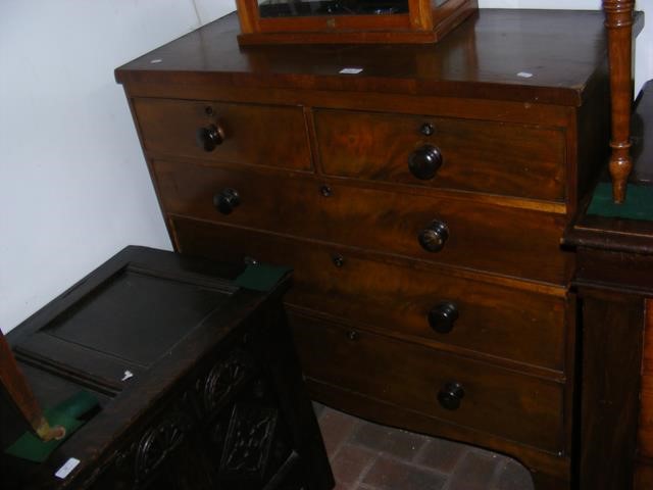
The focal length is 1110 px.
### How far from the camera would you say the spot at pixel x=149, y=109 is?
Roughly 252.5 centimeters

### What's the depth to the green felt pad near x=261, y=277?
Roughly 239.3 centimeters

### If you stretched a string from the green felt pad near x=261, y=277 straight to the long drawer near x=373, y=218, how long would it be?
Roughly 27.6 centimeters

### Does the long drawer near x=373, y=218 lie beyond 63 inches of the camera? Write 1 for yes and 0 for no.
1

